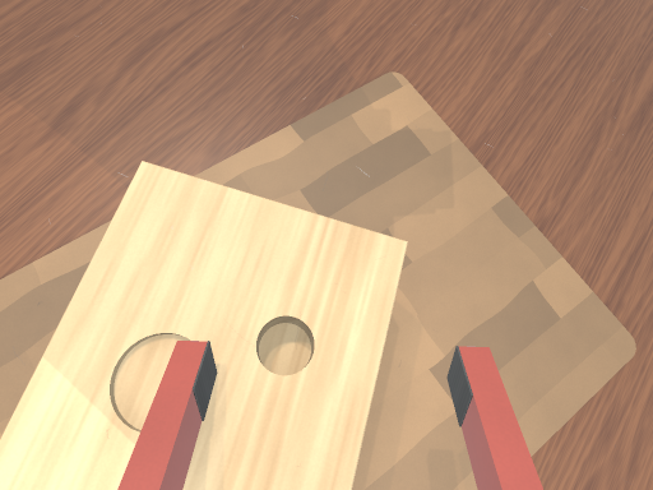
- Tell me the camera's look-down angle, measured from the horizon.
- 70 degrees
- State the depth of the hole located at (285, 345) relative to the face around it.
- 18 millimetres
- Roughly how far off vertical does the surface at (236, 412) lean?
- 90 degrees
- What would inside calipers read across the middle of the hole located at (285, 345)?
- 21 millimetres
